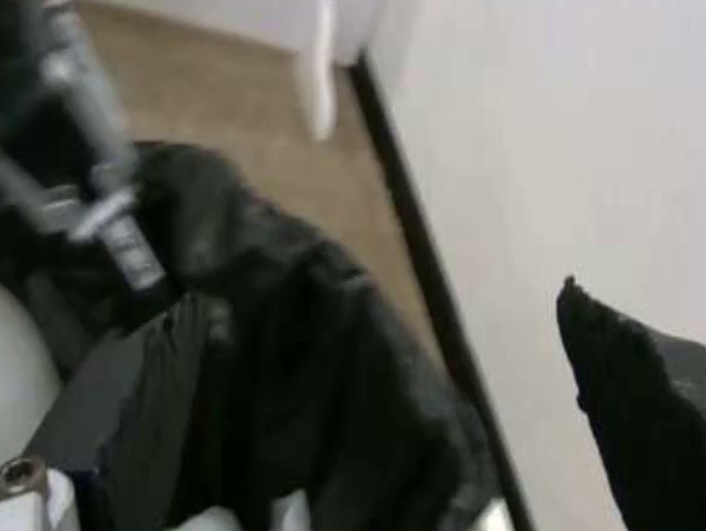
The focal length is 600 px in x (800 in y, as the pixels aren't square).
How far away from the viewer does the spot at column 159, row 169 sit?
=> ~25.0 cm
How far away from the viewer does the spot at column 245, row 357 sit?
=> ~26.6 cm
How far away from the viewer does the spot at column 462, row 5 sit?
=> ~83.3 cm
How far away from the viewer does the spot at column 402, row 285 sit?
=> ~86.4 cm
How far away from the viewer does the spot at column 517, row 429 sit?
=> ~72.6 cm
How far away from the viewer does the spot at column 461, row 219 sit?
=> ~82.7 cm
